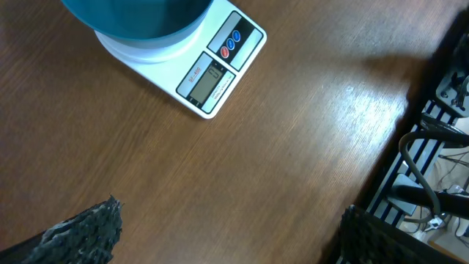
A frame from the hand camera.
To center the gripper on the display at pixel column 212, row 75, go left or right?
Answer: left
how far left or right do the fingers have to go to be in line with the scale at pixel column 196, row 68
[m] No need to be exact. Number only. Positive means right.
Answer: -0.05
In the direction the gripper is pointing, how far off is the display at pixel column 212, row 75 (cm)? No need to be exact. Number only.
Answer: 25
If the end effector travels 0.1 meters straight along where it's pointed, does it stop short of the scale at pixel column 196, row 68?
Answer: yes
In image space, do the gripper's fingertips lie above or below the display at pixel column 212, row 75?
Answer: below
